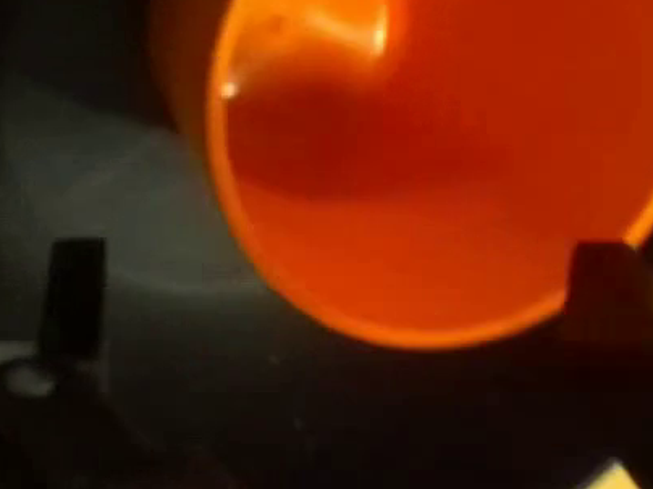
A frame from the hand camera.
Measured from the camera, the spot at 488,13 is 22.8 cm away.
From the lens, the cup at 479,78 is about 23.4 cm away.
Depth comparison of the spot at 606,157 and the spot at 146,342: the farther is the spot at 146,342.
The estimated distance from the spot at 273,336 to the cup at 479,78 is 7.8 cm.
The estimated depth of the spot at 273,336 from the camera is 27.3 cm.
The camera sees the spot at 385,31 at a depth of 25.5 cm.
